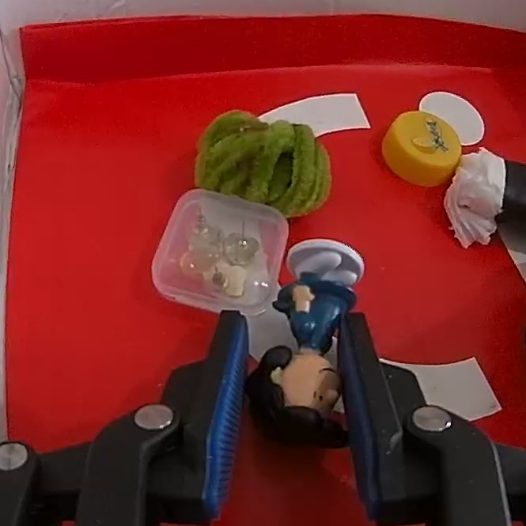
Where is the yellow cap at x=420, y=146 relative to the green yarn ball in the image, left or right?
Right.
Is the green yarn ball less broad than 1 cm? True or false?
False.
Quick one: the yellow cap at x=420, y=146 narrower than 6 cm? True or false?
True.
